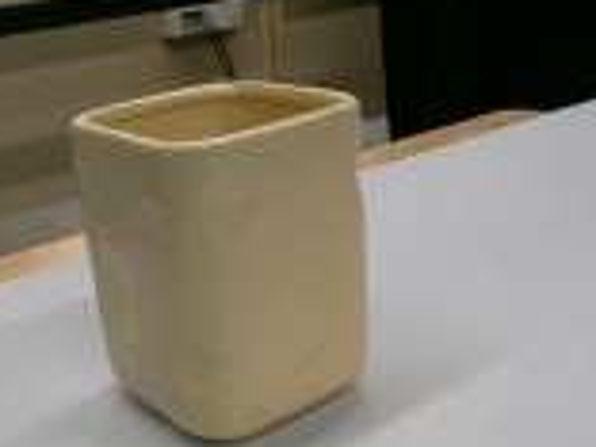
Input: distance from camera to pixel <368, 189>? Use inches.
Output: 22 in
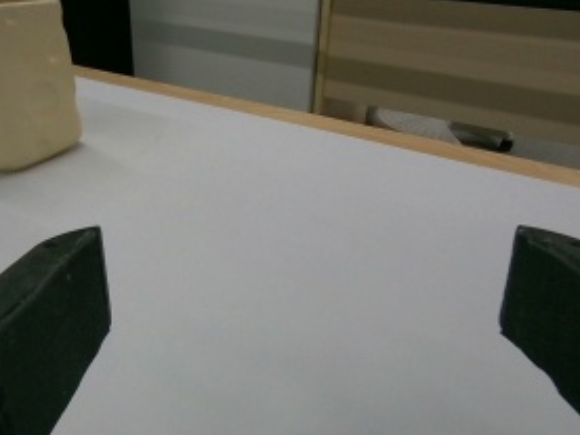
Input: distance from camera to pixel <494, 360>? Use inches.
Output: 8 in
